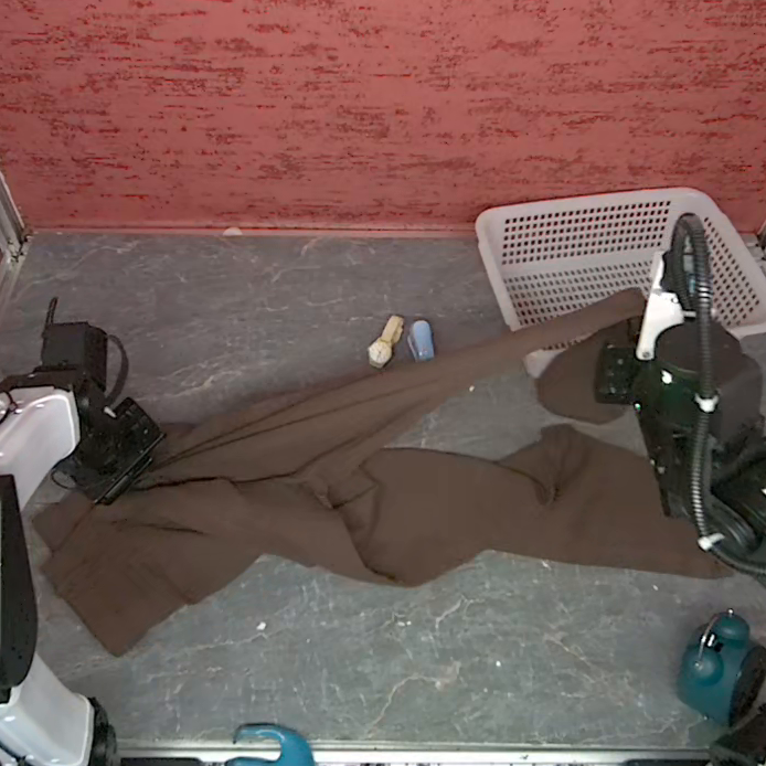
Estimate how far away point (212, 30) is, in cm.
100.0
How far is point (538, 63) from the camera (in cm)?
103.1
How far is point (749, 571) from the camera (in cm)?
51.9
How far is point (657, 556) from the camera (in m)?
0.922
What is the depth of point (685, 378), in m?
0.544
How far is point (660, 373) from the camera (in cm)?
56.0
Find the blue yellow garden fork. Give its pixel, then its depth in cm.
(294, 763), 76.9 cm
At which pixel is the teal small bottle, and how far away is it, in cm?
(709, 672), 76.2 cm
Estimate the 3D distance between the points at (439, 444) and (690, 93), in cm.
57.8
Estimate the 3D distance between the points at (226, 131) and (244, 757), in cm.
77.4
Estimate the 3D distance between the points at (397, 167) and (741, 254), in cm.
49.0
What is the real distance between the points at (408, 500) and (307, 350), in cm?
27.6
